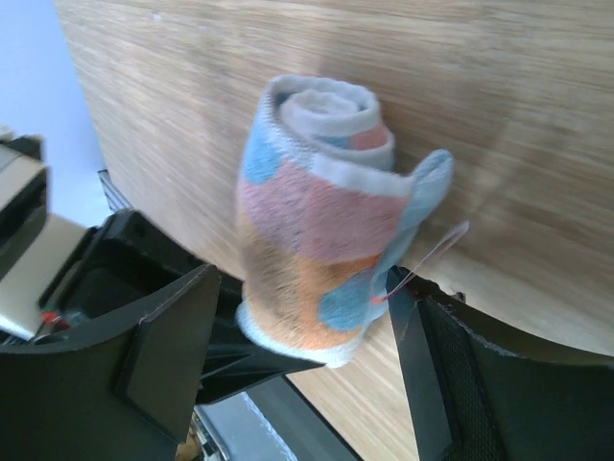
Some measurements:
**Need the closer of the spot at column 277, row 366 and the spot at column 330, row 249 to the camera.
[A] the spot at column 330, row 249
[B] the spot at column 277, row 366**
A

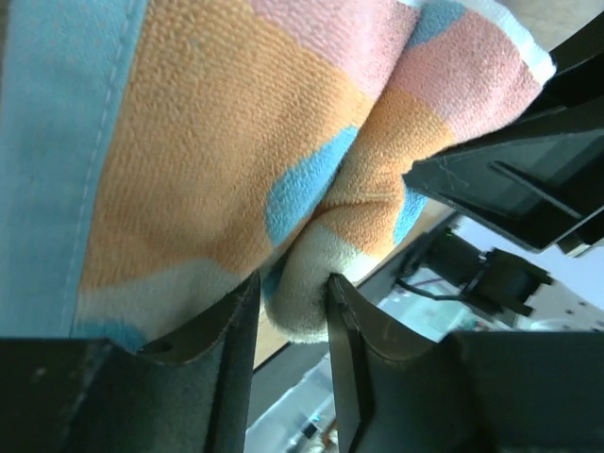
**Need the closer of the spot at column 491, row 46 and the spot at column 172, row 225 to the camera.
[A] the spot at column 172, row 225
[B] the spot at column 491, row 46**
A

